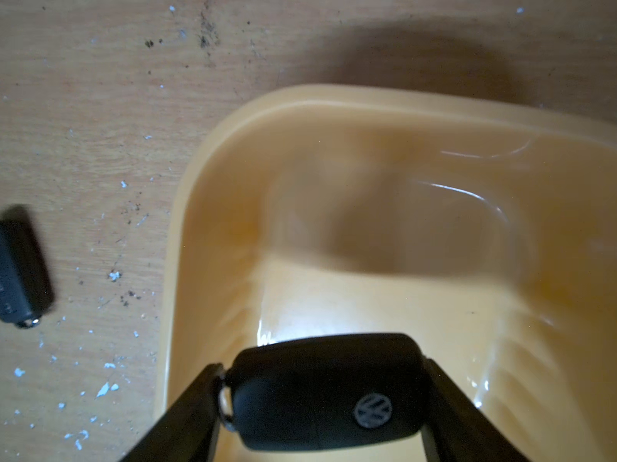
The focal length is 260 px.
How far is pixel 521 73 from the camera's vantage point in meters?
0.123

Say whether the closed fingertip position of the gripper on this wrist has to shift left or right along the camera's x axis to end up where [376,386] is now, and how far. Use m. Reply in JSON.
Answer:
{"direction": "right", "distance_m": 0.017}

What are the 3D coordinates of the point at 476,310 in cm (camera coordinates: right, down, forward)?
(9.1, 4.0, 13.9)

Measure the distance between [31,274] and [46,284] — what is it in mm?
11

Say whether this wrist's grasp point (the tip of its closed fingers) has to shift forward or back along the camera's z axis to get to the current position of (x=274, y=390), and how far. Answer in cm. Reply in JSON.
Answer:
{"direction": "back", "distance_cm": 2.2}

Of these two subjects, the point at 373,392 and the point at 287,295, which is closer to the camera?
the point at 373,392

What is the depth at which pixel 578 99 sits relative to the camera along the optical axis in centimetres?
12.1

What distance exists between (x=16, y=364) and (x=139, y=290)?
0.125 m

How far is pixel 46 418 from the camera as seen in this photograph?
19.9 centimetres

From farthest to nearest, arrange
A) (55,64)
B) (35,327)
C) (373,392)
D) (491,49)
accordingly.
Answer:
(35,327) > (55,64) > (491,49) > (373,392)

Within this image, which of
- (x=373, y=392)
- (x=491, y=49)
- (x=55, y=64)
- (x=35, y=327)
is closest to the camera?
(x=373, y=392)

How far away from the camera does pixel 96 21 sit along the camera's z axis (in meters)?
0.156

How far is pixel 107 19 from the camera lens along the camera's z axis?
0.508ft

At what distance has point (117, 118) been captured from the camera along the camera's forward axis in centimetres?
16.1

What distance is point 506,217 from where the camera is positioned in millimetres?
131

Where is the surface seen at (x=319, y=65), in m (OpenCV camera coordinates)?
(0.006, -0.083, 0.138)

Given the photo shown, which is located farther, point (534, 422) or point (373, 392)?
point (534, 422)

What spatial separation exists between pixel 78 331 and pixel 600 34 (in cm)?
33.9

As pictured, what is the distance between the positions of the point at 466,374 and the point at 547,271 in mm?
67

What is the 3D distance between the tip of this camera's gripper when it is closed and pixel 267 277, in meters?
0.068

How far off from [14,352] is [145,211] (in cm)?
15.5

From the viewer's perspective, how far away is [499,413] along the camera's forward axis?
0.144 metres

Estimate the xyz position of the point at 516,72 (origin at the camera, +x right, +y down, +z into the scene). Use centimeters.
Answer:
(10.1, -7.2, 12.3)

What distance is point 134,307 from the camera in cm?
17.4

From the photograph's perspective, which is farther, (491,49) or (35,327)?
(35,327)

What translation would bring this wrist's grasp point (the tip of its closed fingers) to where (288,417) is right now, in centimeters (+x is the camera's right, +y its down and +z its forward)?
(-0.7, -0.1, -2.2)

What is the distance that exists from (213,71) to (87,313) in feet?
0.568
